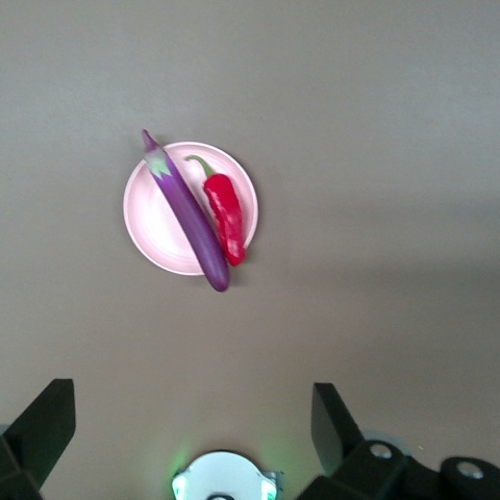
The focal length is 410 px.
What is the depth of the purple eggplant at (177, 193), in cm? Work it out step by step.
Physical size: about 24.9 cm
Endpoints: (144, 130), (227, 287)
Size in pixels = sqrt((227 - 144)^2 + (287 - 130)^2) = 178 px
Depth = focal length * physical size / size in pixels = 410 * 24.9 / 178 = 57.4 cm
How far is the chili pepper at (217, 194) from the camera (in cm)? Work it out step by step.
Physical size: about 15.7 cm
Endpoints: (203, 159), (244, 257)
Size in pixels = sqrt((244 - 203)^2 + (257 - 159)^2) = 106 px
Depth = focal length * physical size / size in pixels = 410 * 15.7 / 106 = 60.7 cm
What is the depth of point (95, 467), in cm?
75.8
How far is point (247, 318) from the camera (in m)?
0.66
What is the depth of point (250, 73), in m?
0.57
